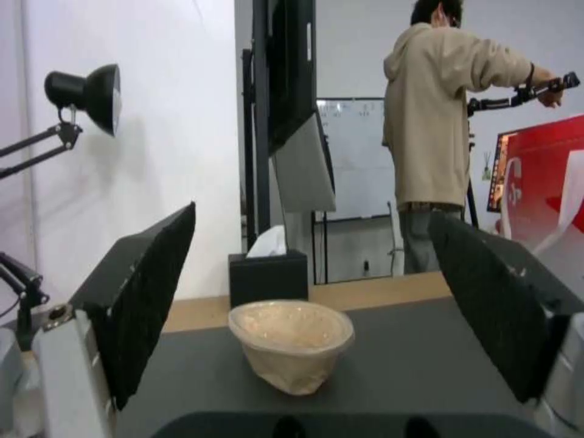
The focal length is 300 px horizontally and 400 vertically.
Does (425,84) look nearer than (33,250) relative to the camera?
No

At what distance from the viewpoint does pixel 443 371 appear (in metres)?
0.49

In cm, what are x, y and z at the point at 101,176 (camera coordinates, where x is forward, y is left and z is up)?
(85.3, 54.8, 9.3)

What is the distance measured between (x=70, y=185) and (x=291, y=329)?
73.4cm

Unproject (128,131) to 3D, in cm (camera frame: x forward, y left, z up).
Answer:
(86.6, 47.7, 19.5)

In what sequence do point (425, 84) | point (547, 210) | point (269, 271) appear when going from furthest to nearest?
1. point (425, 84)
2. point (269, 271)
3. point (547, 210)

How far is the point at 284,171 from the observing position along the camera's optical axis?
7.089 feet

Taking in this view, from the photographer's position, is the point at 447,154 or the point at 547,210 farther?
the point at 447,154

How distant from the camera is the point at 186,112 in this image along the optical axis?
89.7cm

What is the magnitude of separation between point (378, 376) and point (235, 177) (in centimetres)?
62.0

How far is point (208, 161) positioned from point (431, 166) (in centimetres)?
106.2

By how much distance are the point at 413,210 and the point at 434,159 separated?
0.23m

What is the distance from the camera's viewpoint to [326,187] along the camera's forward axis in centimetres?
202.9

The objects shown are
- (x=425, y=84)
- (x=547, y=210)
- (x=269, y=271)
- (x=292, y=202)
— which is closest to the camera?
(x=547, y=210)

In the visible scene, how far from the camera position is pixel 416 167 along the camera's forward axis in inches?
57.04

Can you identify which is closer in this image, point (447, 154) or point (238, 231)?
point (238, 231)

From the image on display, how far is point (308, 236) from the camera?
3549 millimetres

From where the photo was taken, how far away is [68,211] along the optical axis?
83.6cm

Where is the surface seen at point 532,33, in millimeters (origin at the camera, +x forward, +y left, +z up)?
(3598, -2952, 1711)

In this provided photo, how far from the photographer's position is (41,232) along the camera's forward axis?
82.0 cm

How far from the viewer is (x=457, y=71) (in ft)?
4.27

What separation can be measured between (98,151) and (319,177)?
4.566 feet

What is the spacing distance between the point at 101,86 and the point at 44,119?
402mm
